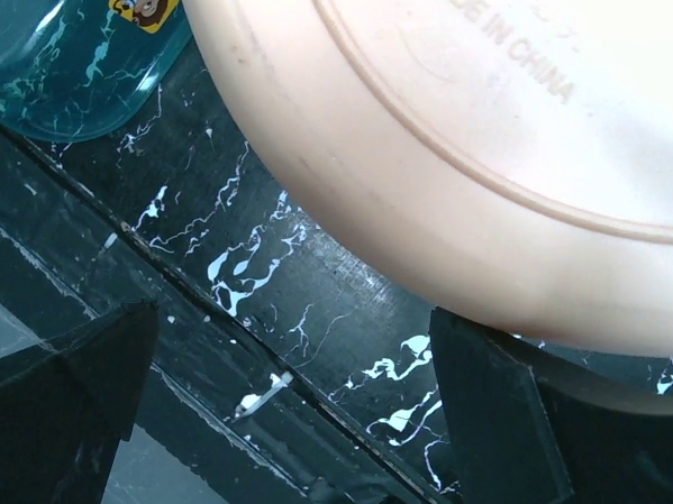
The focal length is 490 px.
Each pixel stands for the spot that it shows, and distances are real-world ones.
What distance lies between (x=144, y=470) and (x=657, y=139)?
439mm

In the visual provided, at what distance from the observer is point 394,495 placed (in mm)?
383

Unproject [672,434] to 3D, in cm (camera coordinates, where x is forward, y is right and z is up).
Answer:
(5.1, 3.4, -1.9)

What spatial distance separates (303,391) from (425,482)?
0.116 metres

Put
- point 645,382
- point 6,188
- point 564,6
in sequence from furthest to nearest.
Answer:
1. point 6,188
2. point 645,382
3. point 564,6

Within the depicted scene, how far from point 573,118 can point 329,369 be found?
29.9 centimetres

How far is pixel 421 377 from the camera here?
1.175 ft

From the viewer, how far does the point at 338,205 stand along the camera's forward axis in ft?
0.341

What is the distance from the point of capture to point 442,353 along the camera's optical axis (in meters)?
0.137

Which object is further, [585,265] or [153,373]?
[153,373]

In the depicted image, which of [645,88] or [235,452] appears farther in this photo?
[235,452]

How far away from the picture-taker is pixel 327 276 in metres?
0.351

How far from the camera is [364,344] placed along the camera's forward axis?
0.358 m

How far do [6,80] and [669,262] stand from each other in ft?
1.387

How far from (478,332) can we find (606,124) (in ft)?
0.163

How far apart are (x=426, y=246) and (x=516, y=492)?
48 mm

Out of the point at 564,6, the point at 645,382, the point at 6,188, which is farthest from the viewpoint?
the point at 6,188

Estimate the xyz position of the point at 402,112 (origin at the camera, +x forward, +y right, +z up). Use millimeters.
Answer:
(96, 13, 27)

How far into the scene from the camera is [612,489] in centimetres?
6.3

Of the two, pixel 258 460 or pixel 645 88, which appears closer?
pixel 645 88

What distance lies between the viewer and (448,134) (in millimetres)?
96

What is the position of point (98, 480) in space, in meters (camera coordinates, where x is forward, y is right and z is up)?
(0.107, -0.054, -0.052)

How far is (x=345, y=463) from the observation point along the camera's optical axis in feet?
1.255
